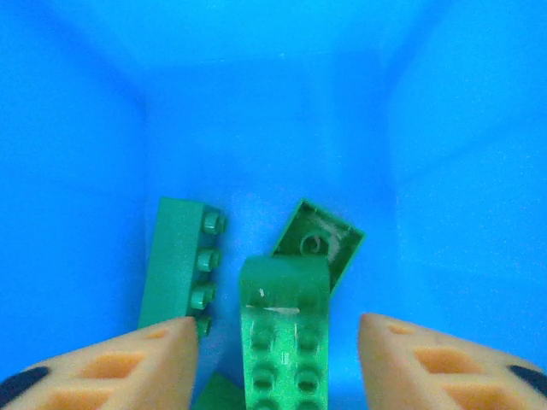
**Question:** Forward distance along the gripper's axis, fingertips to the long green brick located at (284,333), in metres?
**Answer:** 0.005

